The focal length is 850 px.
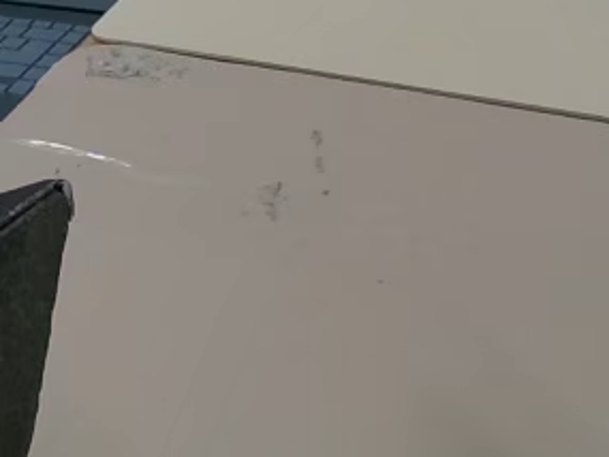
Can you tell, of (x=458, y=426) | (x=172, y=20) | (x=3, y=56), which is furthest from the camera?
(x=3, y=56)

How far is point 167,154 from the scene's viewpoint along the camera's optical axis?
0.225 metres

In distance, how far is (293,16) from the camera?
0.295 meters

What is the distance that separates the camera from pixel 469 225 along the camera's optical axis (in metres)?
0.209

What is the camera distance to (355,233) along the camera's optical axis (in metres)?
0.203

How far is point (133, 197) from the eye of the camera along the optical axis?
0.686 feet

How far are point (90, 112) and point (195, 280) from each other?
7.8 cm

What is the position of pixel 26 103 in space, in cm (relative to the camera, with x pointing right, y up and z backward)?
(-8.1, 3.7, -24.1)

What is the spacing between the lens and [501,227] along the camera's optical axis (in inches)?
8.24

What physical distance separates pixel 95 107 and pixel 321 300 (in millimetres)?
99

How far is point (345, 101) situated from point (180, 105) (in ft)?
0.159

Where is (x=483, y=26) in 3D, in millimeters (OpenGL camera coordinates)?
(64, 72, -298)

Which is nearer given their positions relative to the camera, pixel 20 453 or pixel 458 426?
pixel 20 453

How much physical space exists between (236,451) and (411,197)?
0.090 m

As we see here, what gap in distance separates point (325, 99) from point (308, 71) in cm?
1.8

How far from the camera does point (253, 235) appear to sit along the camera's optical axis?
0.200m

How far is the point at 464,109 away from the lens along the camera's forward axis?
0.251m

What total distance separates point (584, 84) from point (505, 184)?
0.067 metres

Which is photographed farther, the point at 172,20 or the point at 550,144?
the point at 172,20

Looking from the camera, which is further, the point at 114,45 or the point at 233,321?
the point at 114,45

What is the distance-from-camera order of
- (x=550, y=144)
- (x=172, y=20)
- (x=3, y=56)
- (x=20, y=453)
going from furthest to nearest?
(x=3, y=56) → (x=172, y=20) → (x=550, y=144) → (x=20, y=453)

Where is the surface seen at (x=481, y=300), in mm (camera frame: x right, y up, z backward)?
(38, -15, -187)

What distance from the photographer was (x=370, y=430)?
0.511 ft
